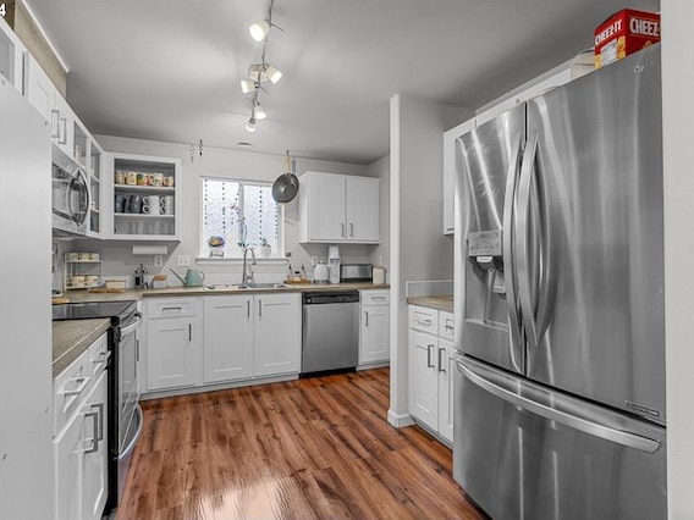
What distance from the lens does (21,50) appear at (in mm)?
1566

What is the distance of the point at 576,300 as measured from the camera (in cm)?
122

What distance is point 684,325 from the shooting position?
607mm

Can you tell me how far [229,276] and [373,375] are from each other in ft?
6.28

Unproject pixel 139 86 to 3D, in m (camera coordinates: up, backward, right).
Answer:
(1.24, -2.54, -1.48)

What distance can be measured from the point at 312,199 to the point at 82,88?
2.22 meters

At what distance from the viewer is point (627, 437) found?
1083mm

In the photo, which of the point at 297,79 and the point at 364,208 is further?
the point at 364,208

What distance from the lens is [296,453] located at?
220 centimetres

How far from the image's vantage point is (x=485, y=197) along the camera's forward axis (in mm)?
1647

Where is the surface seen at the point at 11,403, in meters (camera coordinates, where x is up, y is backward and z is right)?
(-0.28, -0.70, -0.67)

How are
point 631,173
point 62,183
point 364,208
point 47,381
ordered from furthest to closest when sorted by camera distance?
point 364,208 > point 62,183 > point 631,173 > point 47,381

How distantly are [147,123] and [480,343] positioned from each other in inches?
132

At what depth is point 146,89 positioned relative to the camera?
102 inches

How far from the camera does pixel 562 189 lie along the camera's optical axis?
126 centimetres

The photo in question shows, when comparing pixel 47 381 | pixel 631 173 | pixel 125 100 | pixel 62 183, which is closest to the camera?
pixel 47 381

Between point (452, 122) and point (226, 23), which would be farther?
point (452, 122)

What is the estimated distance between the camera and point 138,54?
2.14 meters

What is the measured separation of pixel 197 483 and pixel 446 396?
1.48 metres

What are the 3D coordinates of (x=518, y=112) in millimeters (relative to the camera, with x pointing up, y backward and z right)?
(581, -1441, 677)

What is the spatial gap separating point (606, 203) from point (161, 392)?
11.1ft

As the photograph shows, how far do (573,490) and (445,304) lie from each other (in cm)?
113

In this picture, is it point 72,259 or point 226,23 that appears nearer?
point 226,23
